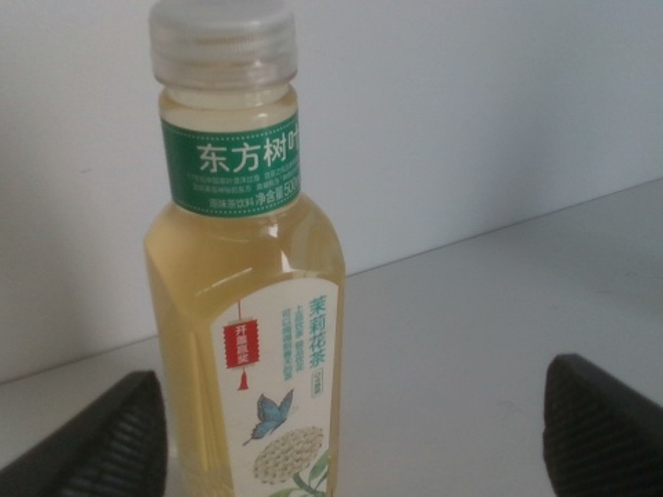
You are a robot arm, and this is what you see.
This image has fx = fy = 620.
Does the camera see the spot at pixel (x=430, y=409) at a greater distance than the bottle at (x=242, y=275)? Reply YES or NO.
YES

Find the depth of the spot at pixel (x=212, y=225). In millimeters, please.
181

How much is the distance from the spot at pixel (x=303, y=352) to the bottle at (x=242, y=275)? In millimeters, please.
38

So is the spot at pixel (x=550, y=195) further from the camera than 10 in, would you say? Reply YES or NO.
YES

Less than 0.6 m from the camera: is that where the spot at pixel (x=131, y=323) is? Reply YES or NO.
YES

